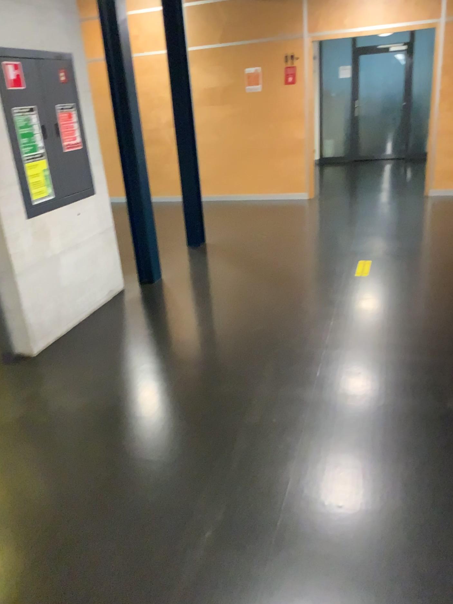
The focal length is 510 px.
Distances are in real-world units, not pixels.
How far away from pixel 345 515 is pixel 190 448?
29.1 inches

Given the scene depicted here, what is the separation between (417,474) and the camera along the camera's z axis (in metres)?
2.02

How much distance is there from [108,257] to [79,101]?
1184mm

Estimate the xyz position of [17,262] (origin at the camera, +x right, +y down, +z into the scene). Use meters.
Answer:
(-1.26, -0.24, 3.05)

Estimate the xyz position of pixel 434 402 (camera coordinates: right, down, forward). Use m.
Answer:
(1.00, 0.49, 2.47)

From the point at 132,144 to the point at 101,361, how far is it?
1.91 meters

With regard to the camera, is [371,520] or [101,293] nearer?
[371,520]

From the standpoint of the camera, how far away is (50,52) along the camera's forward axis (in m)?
3.28

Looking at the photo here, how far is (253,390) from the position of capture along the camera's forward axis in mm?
2694

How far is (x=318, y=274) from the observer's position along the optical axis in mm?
4229

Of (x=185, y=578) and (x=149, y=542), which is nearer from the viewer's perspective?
(x=185, y=578)

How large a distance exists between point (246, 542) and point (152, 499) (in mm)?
431

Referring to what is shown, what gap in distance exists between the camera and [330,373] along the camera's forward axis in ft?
9.17

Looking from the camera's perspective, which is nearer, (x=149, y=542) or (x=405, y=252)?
(x=149, y=542)

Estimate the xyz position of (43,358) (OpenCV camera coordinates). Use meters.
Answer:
(-1.16, 0.36, 3.23)

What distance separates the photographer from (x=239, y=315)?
360 cm

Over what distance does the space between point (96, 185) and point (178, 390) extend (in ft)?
6.32

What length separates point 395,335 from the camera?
10.3 feet

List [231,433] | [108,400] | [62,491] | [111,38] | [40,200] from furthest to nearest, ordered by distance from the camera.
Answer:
[111,38], [40,200], [108,400], [231,433], [62,491]

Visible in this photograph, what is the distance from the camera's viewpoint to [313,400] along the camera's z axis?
2.57 meters

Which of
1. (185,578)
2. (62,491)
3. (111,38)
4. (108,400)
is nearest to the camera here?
(185,578)

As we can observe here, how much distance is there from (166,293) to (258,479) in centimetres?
227

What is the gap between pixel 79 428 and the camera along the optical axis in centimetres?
249
